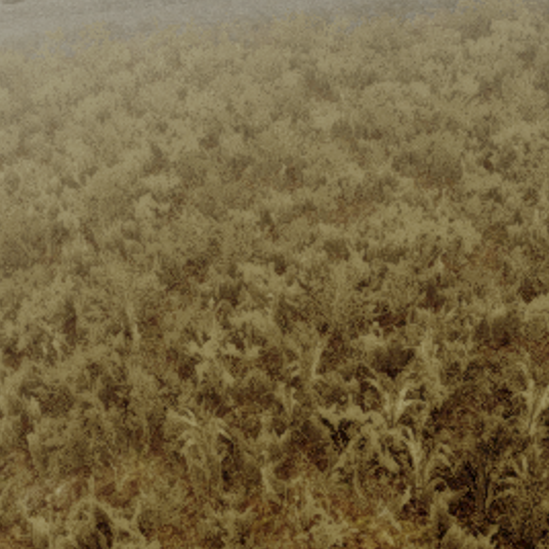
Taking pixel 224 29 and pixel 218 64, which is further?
pixel 224 29

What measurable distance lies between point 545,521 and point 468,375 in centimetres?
130

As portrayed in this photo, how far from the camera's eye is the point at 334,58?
8.91 m

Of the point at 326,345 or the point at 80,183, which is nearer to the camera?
the point at 326,345

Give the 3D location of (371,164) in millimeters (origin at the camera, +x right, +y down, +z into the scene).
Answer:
(1070, -1271, 7566)

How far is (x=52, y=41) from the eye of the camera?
10.4m

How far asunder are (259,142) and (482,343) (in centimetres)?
321

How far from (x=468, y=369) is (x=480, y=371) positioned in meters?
0.09

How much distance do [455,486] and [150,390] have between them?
219cm

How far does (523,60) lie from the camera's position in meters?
9.79

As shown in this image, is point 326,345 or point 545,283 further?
point 545,283

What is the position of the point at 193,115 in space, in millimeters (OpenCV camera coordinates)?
(-1039, -2040, 8192)

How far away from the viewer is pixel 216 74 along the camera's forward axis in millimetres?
9283

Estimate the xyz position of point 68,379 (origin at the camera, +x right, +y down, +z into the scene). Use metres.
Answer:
(-1.64, 0.81, 5.29)

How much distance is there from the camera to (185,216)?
6492mm

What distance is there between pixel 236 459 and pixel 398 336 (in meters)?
1.59

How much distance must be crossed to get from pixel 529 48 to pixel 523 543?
707 cm

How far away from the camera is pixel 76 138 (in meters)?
8.33

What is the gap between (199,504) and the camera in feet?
16.5

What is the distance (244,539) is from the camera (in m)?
4.86

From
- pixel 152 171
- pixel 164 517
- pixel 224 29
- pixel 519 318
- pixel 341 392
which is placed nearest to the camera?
pixel 164 517

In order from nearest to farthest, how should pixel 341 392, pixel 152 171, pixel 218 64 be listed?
1. pixel 341 392
2. pixel 152 171
3. pixel 218 64

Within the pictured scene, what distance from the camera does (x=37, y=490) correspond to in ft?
16.7
